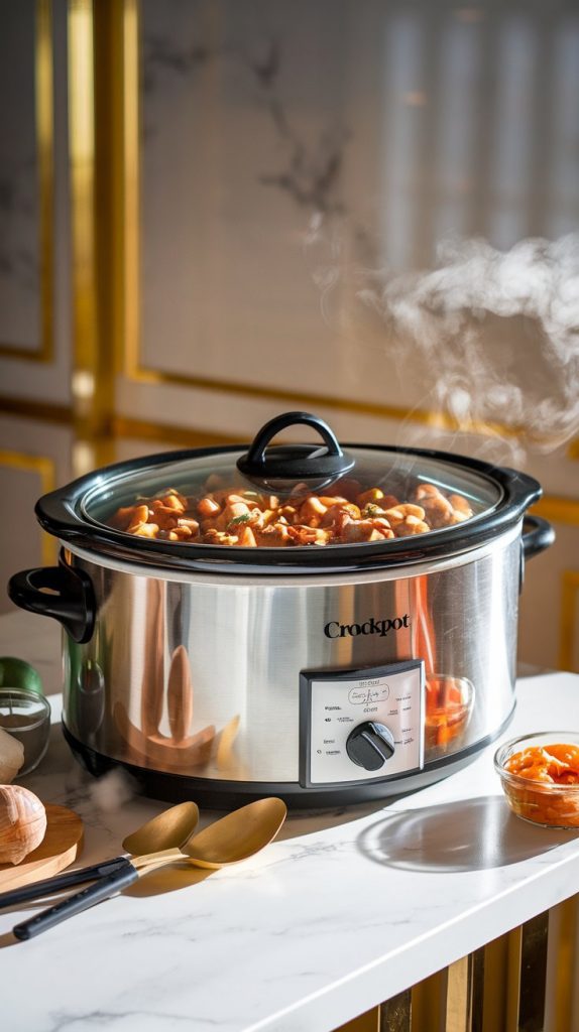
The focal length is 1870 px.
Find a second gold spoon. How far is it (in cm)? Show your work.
Location: (194, 852)
Edge pixels: (12, 930), (284, 812)
Span in the image = √((284 - 12)² + (930 - 812)²) = 296 px
Real span ≈ 21.4 cm
Distance from the camera = focal length · real span / span in the image = 1870 · 21.4 / 296 = 135.2 cm
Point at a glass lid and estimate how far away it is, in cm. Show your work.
Location: (288, 493)
Edge pixels: (82, 500), (499, 487)
Span in the image = √((499 - 82)² + (500 - 487)²) = 417 px
Real span ≈ 33.3 cm
Distance from the camera = focal length · real span / span in the image = 1870 · 33.3 / 417 = 149.3 cm
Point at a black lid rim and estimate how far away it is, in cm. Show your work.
Location: (296, 558)
Edge pixels: (47, 529), (518, 521)
Span in the image = √((518 - 47)² + (529 - 521)²) = 471 px
Real span ≈ 34.5 cm
Distance from the camera = focal length · real span / span in the image = 1870 · 34.5 / 471 = 137.0 cm
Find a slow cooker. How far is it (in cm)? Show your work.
Location: (284, 615)
Edge pixels: (16, 603), (516, 599)
Span in the image = √((516 - 16)² + (603 - 599)²) = 500 px
Real span ≈ 37.3 cm
Distance from the camera = focal length · real span / span in the image = 1870 · 37.3 / 500 = 139.5 cm
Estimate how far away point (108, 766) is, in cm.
144.0
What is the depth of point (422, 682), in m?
1.39
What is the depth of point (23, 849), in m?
1.31
